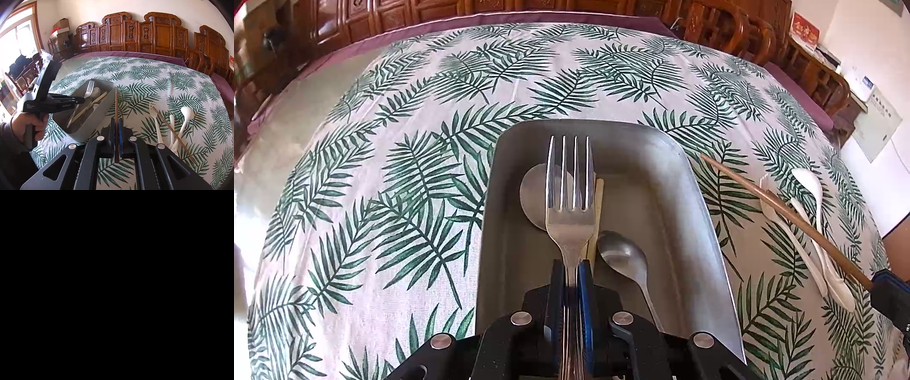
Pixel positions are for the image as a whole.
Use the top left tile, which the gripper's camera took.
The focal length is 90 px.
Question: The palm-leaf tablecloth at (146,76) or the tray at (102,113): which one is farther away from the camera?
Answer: palm-leaf tablecloth

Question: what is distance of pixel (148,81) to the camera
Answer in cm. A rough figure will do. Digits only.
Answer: 37

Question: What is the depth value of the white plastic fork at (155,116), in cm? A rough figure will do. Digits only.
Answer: 24

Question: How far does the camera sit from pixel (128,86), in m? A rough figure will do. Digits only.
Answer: 0.36

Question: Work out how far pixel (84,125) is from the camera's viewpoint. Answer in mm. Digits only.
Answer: 187

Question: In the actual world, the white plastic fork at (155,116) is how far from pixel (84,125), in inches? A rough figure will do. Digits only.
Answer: 7

